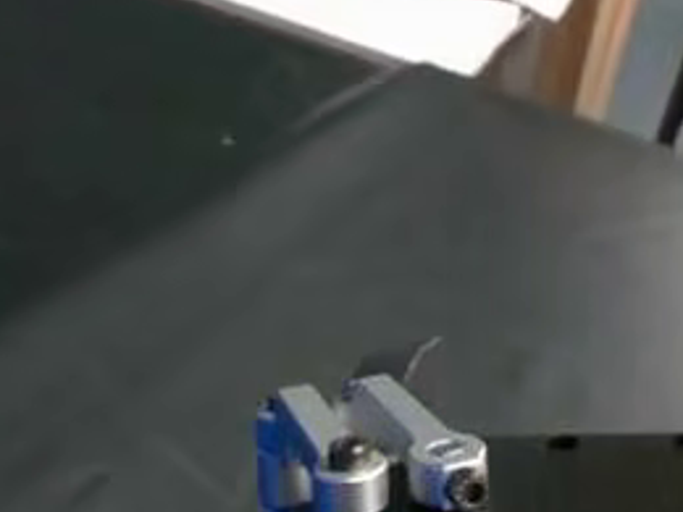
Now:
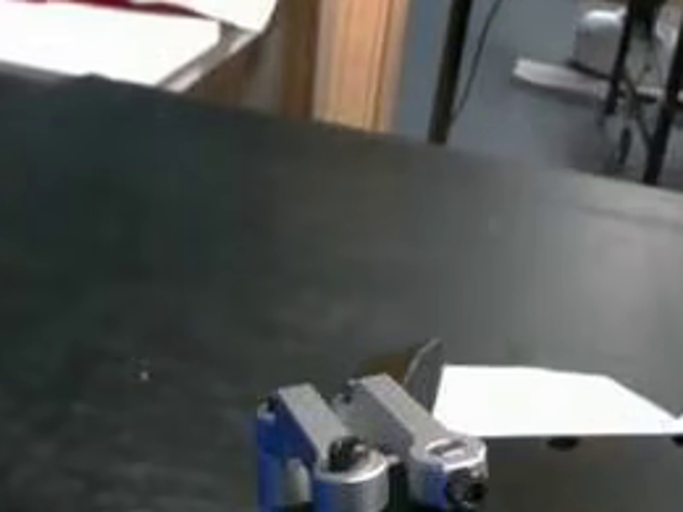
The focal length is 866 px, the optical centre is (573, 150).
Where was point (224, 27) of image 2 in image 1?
[524, 12]
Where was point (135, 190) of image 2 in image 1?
[496, 210]
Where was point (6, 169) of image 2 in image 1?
[375, 170]
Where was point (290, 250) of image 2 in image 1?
[661, 307]
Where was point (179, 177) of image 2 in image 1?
[533, 197]
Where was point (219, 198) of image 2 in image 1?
[576, 229]
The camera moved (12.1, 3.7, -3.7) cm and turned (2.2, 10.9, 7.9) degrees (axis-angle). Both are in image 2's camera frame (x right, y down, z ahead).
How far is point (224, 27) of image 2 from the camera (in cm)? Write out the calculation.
In image 1: (524, 12)
Lens distortion: small
Corrected for the turn = (524, 12) rotated by (-2.2, -10.9, -7.9) degrees = (339, 62)
Parallax in x = 339 - 224 = 115 px
Pixels from centre = 339 - 573 = -234 px
Depth = (focal length * move right - pixels from centre * move ahead) / parallax = (866 * 12.1 - (-234) * (-3.7)) / 115 = (10478.6 - 865.8) / 115 = 9612.8 / 115 = 83.6 cm
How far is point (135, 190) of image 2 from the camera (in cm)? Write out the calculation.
In image 1: (496, 210)
Lens distortion: small
Corrected for the turn = (496, 210) rotated by (-2.2, -10.9, -7.9) degrees = (337, 268)
Parallax in x = 337 - 135 = 202 px
Pixels from centre = 337 - 573 = -236 px
Depth = (focal length * move right - pixels from centre * move ahead) / parallax = (866 * 12.1 - (-236) * (-3.7)) / 202 = (10478.6 - 873.2) / 202 = 9605.4 / 202 = 47.6 cm
